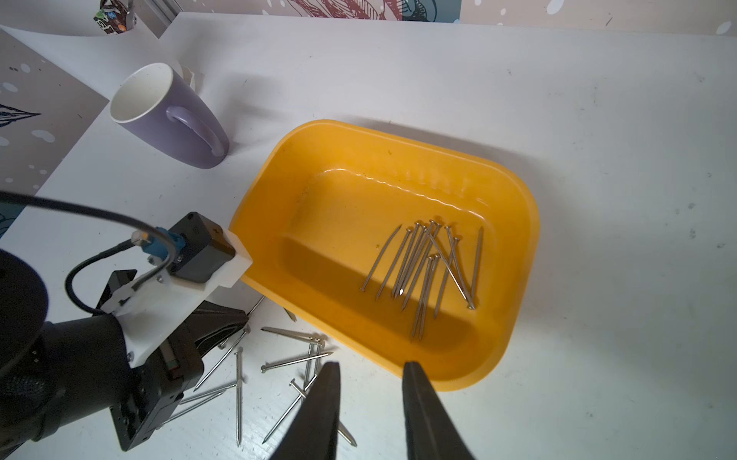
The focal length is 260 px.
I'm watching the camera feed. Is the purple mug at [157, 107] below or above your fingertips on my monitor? above
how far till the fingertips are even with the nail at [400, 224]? 18.0 cm
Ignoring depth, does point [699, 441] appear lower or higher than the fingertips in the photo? lower
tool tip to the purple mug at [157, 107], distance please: 32.5 cm
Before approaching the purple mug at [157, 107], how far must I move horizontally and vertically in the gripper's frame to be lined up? 22.2 cm left / 7.2 cm up
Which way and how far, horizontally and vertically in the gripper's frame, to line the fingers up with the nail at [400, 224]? 3.0 cm right / 3.0 cm down
